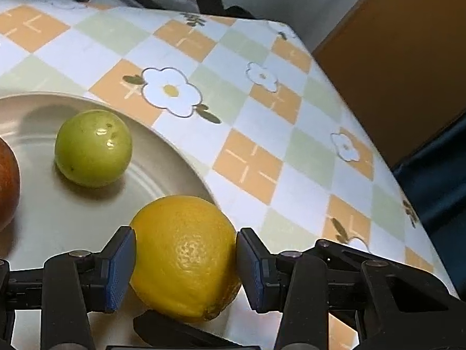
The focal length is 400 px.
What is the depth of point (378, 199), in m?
0.374
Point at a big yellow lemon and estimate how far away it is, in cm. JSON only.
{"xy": [185, 257], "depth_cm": 15.1}
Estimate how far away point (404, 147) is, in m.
0.774
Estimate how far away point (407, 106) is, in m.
0.722
